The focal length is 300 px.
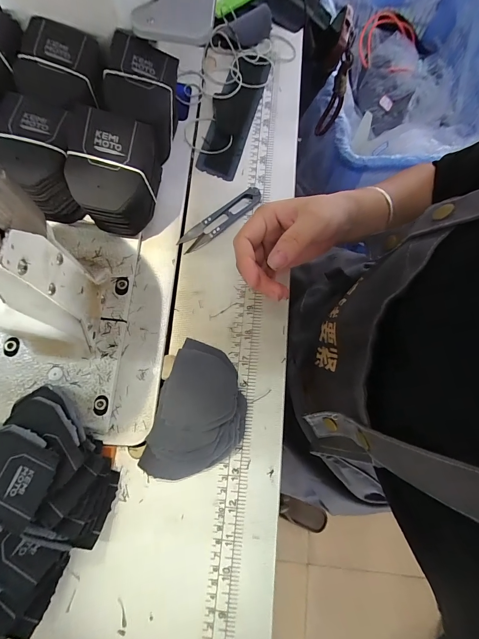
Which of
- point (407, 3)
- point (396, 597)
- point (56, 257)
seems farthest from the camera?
point (396, 597)

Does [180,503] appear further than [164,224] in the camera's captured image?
No

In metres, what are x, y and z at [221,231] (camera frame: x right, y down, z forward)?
(-0.019, -0.094, 0.322)

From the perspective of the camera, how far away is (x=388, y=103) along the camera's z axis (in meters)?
0.749

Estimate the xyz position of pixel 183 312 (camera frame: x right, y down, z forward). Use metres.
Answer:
(-0.057, -0.008, 0.306)

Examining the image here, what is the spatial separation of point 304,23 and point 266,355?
414 mm

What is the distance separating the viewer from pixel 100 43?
0.894ft

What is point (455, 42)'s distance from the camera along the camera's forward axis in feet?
2.418

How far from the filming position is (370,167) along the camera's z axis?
1.822ft

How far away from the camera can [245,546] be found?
0.258 metres

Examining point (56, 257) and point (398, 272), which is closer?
point (56, 257)

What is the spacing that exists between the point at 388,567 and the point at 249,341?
0.998 m

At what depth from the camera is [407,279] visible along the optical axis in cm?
24.2

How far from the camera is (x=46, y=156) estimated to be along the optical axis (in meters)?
0.247

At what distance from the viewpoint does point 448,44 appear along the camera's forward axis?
76.0cm

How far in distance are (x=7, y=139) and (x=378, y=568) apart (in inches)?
48.34

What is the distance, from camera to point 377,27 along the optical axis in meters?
0.755

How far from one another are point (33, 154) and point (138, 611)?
0.384 metres

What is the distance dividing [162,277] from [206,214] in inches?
3.35

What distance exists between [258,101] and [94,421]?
39.4cm

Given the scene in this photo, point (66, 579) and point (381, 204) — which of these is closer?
point (66, 579)

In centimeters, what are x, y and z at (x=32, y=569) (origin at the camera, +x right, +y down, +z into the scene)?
(-15.4, 18.6, 22.4)

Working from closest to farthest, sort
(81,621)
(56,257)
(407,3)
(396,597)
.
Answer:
(56,257) < (81,621) < (407,3) < (396,597)
